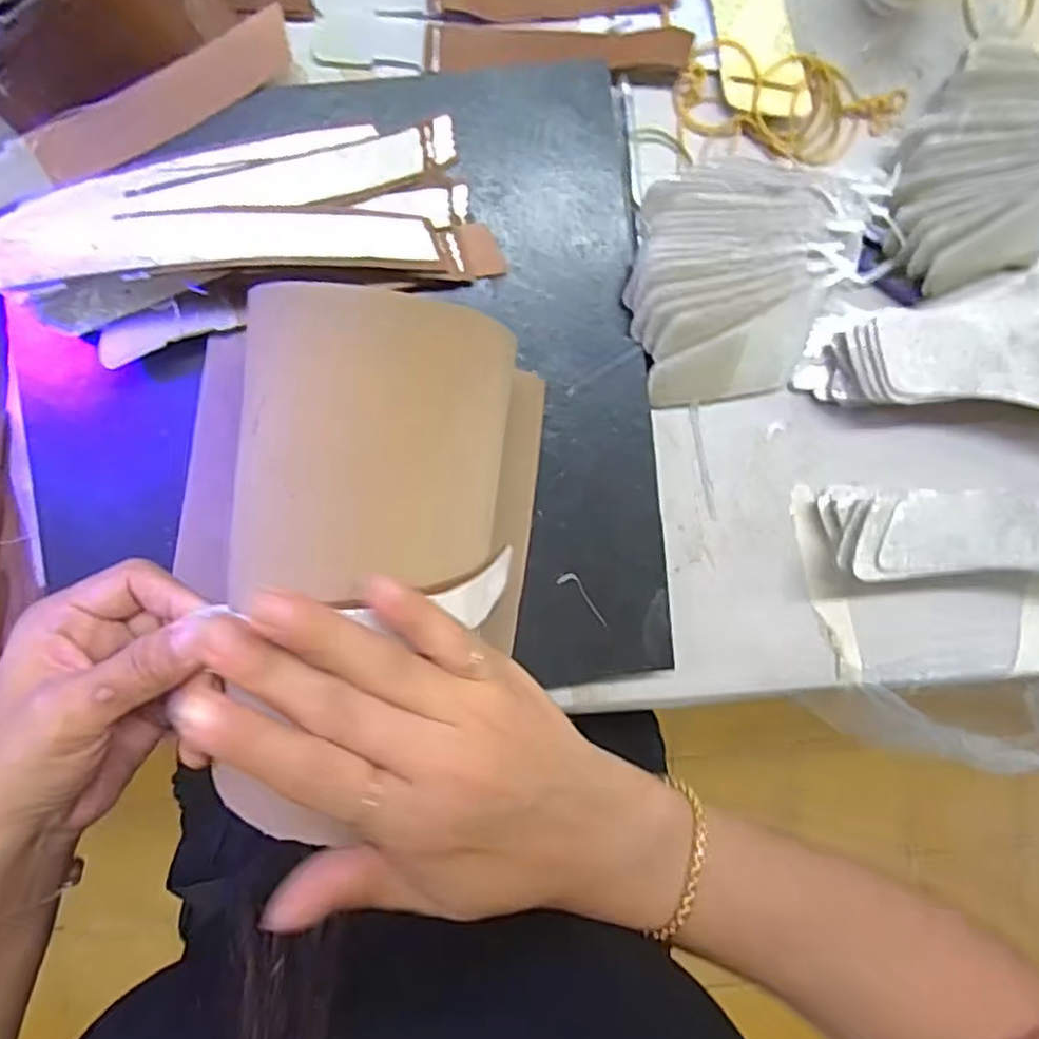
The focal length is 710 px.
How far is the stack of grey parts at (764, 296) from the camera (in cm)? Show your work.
Opposite edges: (627, 281), (861, 281)
Actual span ≈ 11.6 cm
Span in the image = 861 - 627 = 234 px
Depth = focal length · actual span / span in the image = 710 · 11.6 / 234 = 35.2 cm
